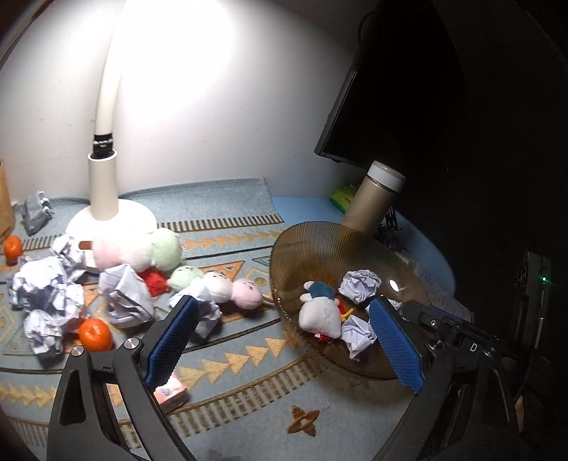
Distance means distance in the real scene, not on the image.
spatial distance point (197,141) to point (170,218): 148mm
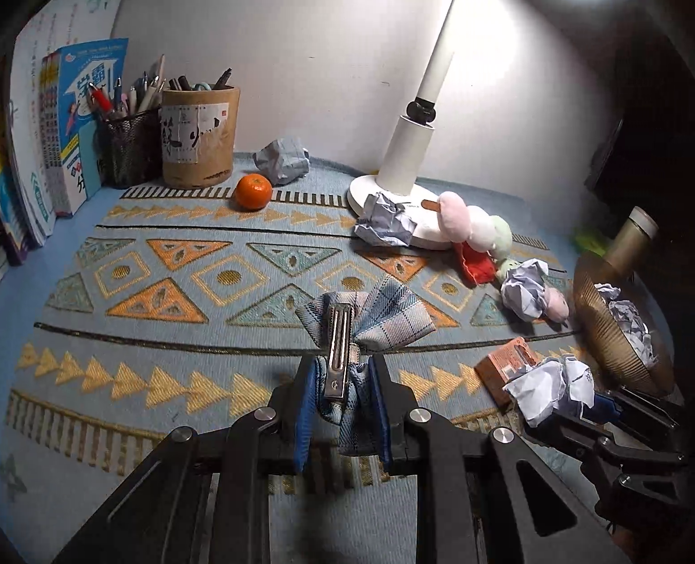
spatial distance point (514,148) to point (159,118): 558mm
